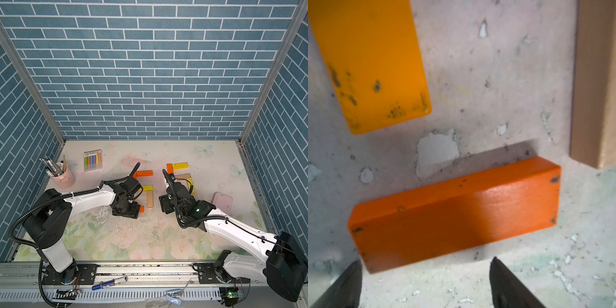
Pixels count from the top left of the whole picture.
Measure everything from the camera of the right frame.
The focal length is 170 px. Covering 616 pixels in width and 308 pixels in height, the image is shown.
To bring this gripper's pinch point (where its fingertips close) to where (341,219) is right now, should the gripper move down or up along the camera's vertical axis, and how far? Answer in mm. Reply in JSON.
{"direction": "up", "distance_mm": 27}

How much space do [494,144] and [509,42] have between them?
36mm

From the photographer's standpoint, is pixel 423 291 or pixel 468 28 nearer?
pixel 468 28

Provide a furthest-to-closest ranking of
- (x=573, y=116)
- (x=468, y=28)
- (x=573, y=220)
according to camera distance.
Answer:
(x=573, y=220)
(x=573, y=116)
(x=468, y=28)

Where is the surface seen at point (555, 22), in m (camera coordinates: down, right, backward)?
(-0.043, 0.031, -0.072)

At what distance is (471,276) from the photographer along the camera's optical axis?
102 millimetres

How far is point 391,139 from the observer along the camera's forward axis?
0.067 meters

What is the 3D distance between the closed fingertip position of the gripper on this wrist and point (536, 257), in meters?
0.066

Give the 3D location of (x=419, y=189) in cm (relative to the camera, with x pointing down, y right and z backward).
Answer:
(1.5, -2.0, -7.6)

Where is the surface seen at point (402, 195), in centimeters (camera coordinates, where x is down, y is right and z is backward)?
(1.7, -2.6, -7.3)

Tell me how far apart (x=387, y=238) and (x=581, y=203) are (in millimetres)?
102

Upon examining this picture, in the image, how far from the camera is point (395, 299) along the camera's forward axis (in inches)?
3.65

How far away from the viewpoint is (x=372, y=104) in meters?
0.050

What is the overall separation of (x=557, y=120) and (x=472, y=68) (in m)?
0.044

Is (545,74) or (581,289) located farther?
(581,289)

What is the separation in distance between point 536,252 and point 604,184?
4.9cm

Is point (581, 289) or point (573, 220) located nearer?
point (573, 220)

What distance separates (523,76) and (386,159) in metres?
0.063

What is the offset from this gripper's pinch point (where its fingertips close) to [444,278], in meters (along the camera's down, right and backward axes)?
(0.011, 0.009, -0.007)

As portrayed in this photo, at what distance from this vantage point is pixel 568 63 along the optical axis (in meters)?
0.079

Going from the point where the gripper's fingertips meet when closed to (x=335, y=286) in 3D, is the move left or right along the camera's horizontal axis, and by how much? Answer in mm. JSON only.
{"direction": "left", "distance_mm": 33}

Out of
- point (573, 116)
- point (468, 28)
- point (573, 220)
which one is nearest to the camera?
point (468, 28)

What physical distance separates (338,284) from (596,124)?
0.393ft

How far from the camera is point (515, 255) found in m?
0.106

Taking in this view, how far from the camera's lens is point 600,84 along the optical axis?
0.074m

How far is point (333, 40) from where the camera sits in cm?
4.3

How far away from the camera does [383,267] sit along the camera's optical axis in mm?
69
